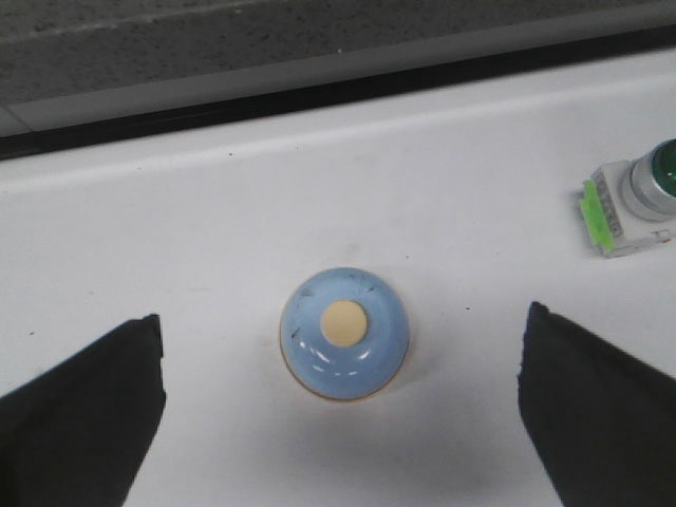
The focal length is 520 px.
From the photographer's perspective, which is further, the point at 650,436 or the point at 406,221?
the point at 406,221

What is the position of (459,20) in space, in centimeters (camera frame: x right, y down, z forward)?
(5.5, -9.5, 23.5)

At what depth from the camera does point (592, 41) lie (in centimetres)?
30.0

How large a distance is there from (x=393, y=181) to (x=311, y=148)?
5.0 cm

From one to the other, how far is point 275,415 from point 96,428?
18.0 cm

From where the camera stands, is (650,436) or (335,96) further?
(335,96)

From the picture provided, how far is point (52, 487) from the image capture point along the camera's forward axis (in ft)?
0.219

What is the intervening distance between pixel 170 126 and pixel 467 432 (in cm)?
22.4

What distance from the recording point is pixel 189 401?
24.9 centimetres

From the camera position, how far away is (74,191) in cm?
28.3

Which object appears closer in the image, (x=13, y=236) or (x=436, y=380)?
(x=436, y=380)

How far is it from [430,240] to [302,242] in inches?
2.65

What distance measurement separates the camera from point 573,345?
3.40 inches

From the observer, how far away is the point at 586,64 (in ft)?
0.991

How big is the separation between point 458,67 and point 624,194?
4.81 inches

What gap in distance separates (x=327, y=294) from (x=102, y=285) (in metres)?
0.121

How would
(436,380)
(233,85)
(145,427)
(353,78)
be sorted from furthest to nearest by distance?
(353,78) → (233,85) → (436,380) → (145,427)

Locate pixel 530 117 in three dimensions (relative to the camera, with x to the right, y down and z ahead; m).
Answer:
(0.108, -0.063, 0.293)

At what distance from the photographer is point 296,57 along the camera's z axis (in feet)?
0.781

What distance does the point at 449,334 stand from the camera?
257 mm

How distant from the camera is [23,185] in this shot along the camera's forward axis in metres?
0.285

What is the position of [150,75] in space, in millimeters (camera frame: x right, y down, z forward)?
(-84, -69, 233)

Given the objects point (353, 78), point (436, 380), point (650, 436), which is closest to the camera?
point (650, 436)
